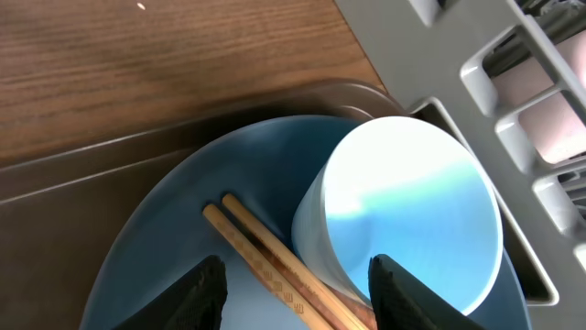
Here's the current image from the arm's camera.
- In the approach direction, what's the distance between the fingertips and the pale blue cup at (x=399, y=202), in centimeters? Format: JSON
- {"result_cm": 6}
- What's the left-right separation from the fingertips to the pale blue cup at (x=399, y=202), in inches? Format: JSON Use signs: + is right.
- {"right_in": 2}
